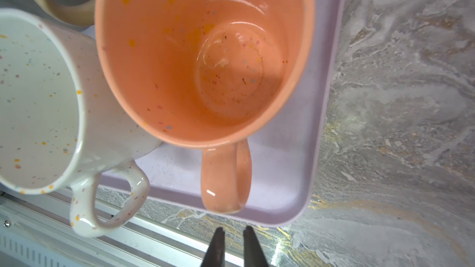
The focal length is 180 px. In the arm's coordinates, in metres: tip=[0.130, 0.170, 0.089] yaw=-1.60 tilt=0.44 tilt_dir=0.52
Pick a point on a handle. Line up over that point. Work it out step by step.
Handle: at (225, 160)
Where the gripper would land: (250, 183)
Error right in the image: about 0.000 m
Error up in the image: about 0.040 m
Image right, in the arm's axes = (cos(yaw), sin(yaw)) = (cos(-1.60), sin(-1.60)) = (-0.029, -1.000)
Image up, in the arm's axes = (-sin(yaw), cos(yaw)) = (1.000, -0.029)
Move = error right * image right + error up * image up = 0.000 * (-0.029, -1.000) + 0.040 * (1.000, -0.029) = (0.040, -0.001) m
New position = tip + move = (0.130, 0.170) + (0.040, -0.001) = (0.170, 0.169) m
Distance to move = sqrt(0.040^2 + (-0.001)^2) = 0.040 m
Lined up before the move (within 0.02 m)? 0.040 >= 0.02, so no
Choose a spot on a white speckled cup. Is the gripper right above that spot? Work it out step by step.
White speckled cup: at (56, 132)
Where the gripper would land: (250, 183)
Error right in the image: about -0.146 m
Error up in the image: about 0.047 m
Image right, in the arm's axes = (cos(yaw), sin(yaw)) = (cos(-1.60), sin(-1.60)) = (-0.029, -1.000)
Image up, in the arm's axes = (-sin(yaw), cos(yaw)) = (1.000, -0.029)
Move = error right * image right + error up * image up = -0.146 * (-0.029, -1.000) + 0.047 * (1.000, -0.029) = (0.051, 0.145) m
New position = tip + move = (0.130, 0.170) + (0.051, 0.145) = (0.181, 0.315) m
Distance to move = sqrt(0.051^2 + 0.145^2) = 0.154 m
Lined up (within 0.02 m)? 0.154 >= 0.02, so no
